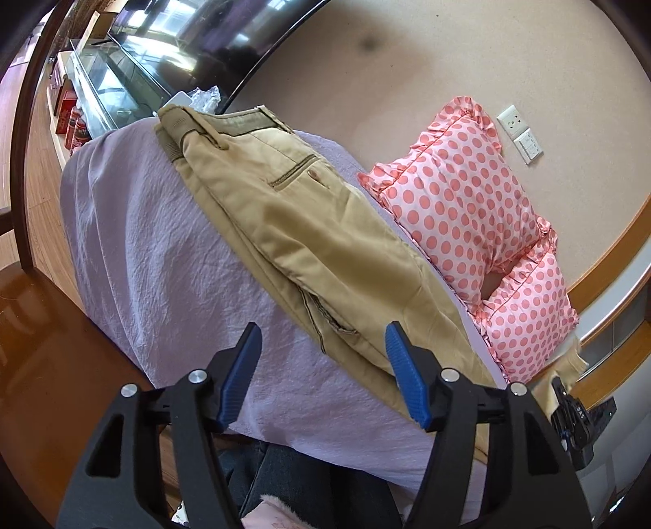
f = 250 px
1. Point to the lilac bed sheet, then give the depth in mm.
171,269, 154 millimeters
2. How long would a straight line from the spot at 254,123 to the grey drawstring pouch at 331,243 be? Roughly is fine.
No grey drawstring pouch in this image
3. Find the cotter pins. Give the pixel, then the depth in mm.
Not in frame
